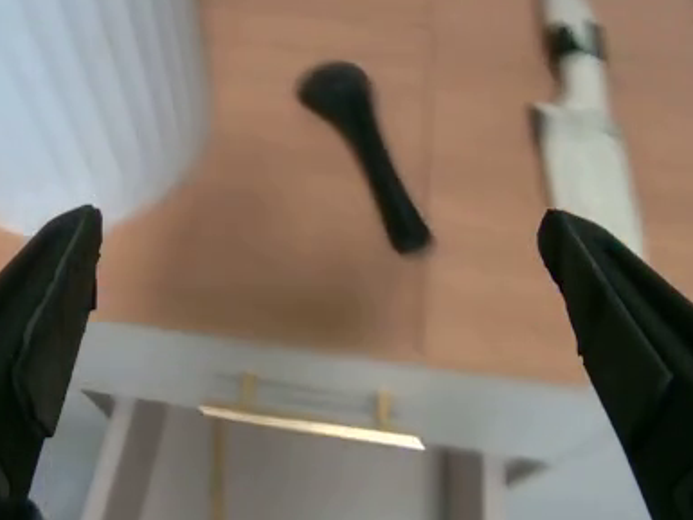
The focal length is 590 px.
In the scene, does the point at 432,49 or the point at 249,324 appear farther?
the point at 432,49

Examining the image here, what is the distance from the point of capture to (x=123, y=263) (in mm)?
321

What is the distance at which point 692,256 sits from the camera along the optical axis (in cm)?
37.4

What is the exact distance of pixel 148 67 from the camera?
25.5cm

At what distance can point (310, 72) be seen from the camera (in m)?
0.387

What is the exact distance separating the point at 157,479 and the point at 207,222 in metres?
0.410

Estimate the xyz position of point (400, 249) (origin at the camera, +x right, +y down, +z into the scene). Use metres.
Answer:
(0.029, -0.006, 0.340)

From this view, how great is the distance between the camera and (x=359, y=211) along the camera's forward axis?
358 mm

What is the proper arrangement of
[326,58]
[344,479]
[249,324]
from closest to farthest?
[249,324]
[326,58]
[344,479]

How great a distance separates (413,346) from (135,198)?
0.169 meters

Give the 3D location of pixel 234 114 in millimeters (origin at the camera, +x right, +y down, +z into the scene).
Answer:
(-74, -96, 384)

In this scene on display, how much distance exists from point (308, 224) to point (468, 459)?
37.2 cm

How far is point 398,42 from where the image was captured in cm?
45.0

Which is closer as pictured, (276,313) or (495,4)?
(276,313)

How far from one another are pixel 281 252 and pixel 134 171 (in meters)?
0.093

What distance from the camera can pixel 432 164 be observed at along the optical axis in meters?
0.385

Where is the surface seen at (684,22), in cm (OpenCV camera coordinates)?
(26.7, -19.0, 50.0)

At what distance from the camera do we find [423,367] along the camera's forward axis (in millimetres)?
318

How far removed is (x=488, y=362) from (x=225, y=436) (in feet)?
1.429

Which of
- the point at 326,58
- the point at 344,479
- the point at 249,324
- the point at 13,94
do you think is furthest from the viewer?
the point at 344,479

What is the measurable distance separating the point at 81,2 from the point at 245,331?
17.4 centimetres

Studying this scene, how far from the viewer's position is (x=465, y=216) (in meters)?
0.366

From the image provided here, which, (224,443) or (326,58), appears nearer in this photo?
(326,58)
